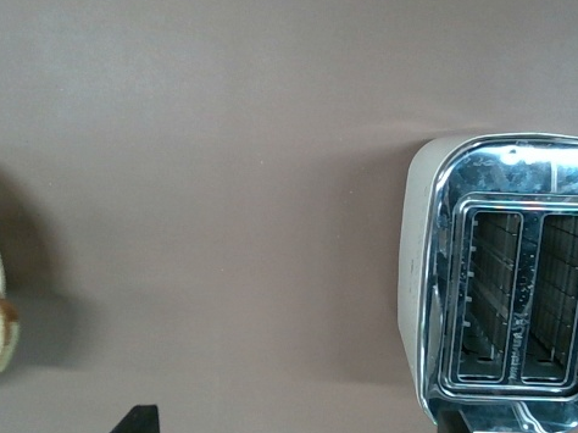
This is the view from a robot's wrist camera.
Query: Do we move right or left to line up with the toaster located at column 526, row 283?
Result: Right
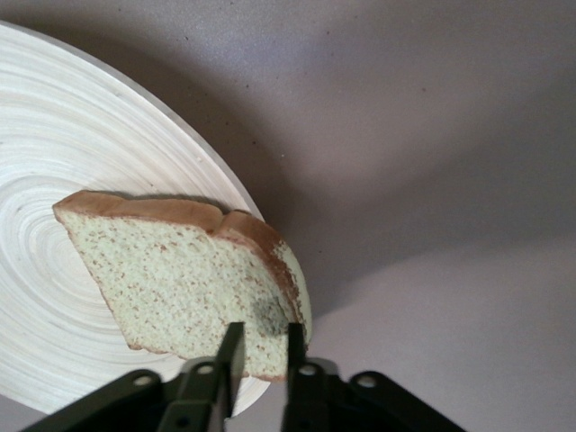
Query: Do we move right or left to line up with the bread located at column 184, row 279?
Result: Left
